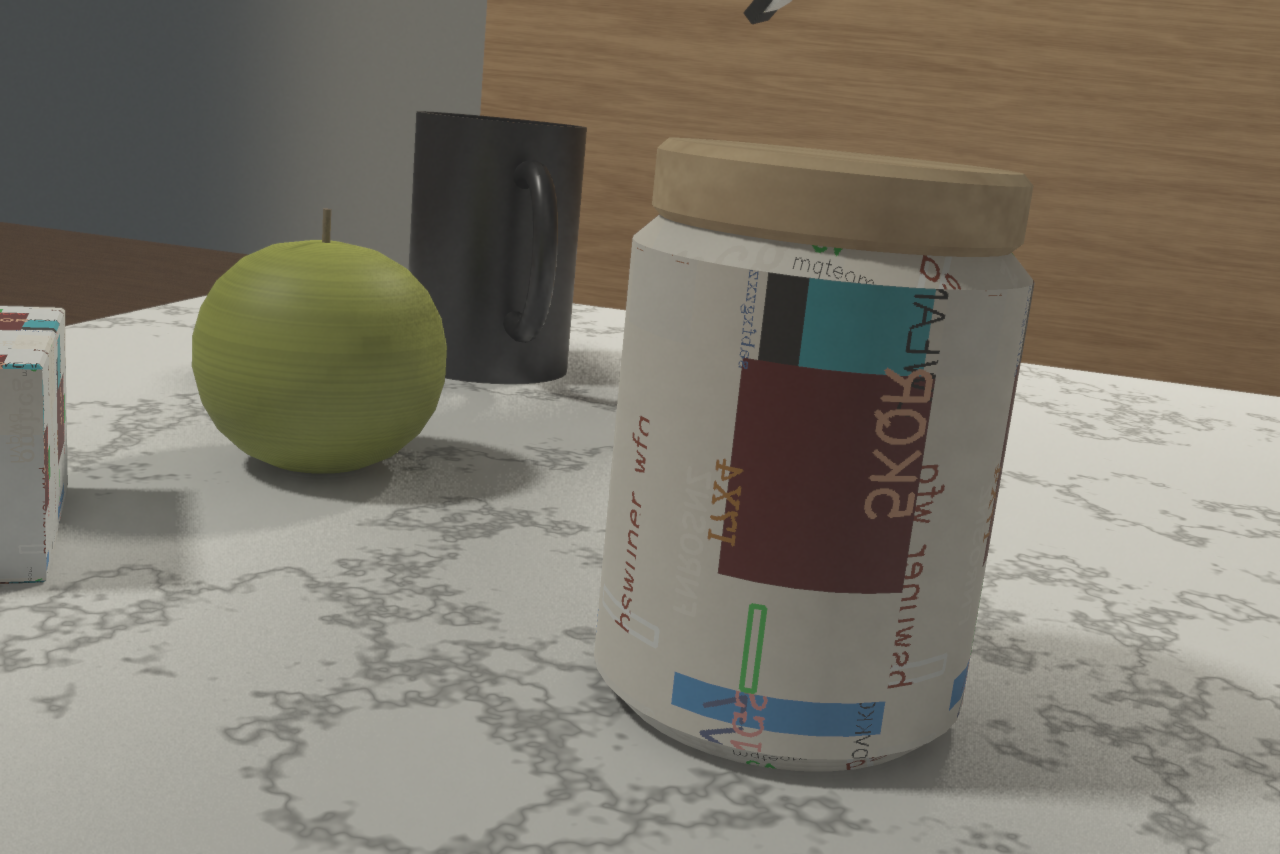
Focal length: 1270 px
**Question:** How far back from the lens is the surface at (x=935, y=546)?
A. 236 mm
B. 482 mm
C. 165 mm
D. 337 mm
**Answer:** A

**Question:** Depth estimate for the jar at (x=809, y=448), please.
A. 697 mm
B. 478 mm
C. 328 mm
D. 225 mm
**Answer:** D

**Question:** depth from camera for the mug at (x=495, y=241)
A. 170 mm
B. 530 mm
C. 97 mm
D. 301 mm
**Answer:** B

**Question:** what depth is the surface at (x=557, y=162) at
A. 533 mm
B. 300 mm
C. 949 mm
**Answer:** A

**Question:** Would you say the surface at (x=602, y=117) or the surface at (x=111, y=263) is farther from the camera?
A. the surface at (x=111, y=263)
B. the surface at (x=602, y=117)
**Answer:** A

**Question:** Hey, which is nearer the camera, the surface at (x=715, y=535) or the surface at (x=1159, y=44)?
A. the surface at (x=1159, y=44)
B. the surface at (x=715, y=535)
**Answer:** B

